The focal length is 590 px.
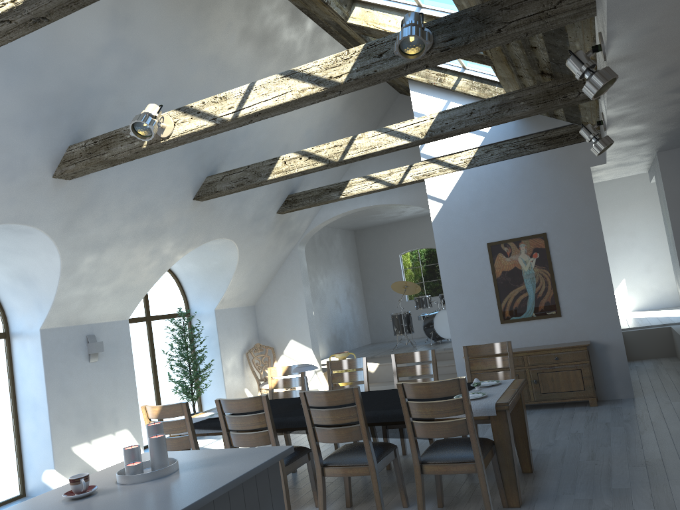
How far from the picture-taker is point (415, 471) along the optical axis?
3946 mm

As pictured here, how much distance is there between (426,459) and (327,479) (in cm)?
181

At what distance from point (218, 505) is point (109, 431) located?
520 centimetres

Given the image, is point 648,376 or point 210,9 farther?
point 648,376

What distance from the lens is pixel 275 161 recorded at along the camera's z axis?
6.64 m

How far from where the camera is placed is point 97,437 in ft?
22.9

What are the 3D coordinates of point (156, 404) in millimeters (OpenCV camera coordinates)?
(-2699, 2191, 8656)

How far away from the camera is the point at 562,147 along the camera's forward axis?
23.7 feet

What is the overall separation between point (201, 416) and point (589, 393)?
4337 millimetres

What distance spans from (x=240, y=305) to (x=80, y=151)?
17.3ft

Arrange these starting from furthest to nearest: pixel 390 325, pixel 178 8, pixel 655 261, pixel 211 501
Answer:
pixel 390 325 > pixel 655 261 > pixel 178 8 > pixel 211 501

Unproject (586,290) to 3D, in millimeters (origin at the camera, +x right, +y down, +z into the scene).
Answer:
(2965, 428, 7097)

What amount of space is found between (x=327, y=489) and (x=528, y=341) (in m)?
3.45

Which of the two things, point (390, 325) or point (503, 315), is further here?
point (390, 325)

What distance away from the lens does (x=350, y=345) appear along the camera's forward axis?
548 inches

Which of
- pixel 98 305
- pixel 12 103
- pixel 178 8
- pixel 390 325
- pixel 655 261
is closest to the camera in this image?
pixel 12 103

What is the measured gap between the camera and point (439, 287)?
47.6ft

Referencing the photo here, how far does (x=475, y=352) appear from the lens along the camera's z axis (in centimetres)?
569

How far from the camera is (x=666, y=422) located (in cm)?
567

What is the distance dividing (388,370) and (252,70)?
581cm

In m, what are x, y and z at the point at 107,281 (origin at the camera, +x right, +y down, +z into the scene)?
(-2.72, 0.31, 6.90)

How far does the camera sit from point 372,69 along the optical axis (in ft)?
13.2

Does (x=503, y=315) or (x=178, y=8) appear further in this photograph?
(x=503, y=315)
